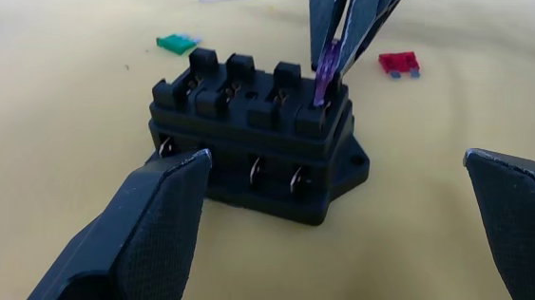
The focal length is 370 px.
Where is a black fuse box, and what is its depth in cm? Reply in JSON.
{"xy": [287, 156], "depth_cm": 12.4}
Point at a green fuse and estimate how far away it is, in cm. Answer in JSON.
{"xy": [175, 43], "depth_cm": 22.2}
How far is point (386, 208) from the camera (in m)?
0.14
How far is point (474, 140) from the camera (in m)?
0.16
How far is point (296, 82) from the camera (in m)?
0.14
